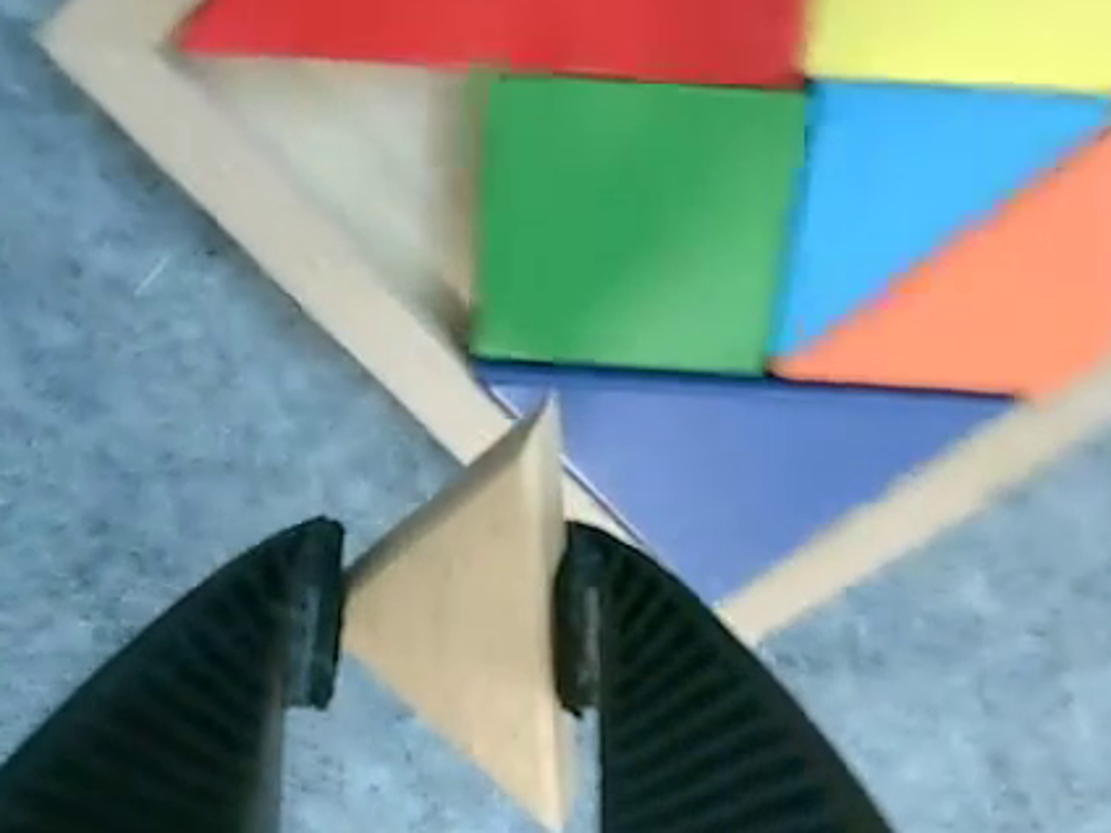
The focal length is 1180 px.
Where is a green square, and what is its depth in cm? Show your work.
Location: (640, 218)
Edges: (480, 216), (789, 234)
Size in pixels = sqrt((789 - 480)^2 + (234 - 216)^2) = 310 px
True size ≈ 3.6 cm
Distance from the camera = focal length * true size / size in pixels = 1180 * 3.6 / 310 = 13.7 cm
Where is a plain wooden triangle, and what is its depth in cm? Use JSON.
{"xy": [486, 661], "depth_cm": 11.9}
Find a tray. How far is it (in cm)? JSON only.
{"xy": [234, 189], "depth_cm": 13.7}
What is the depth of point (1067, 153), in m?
0.131
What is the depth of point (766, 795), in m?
0.088
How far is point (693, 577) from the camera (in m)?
0.157
